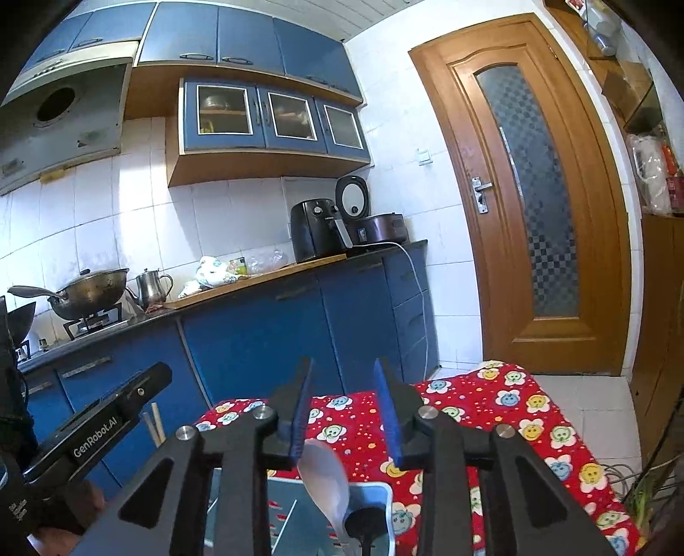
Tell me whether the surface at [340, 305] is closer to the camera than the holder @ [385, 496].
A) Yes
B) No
B
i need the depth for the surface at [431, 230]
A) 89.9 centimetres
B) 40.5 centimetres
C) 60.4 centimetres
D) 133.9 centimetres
D
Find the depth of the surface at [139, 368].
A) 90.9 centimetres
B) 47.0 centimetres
B
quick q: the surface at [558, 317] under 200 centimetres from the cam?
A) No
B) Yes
B
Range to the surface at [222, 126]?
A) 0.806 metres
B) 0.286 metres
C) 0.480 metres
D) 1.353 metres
A
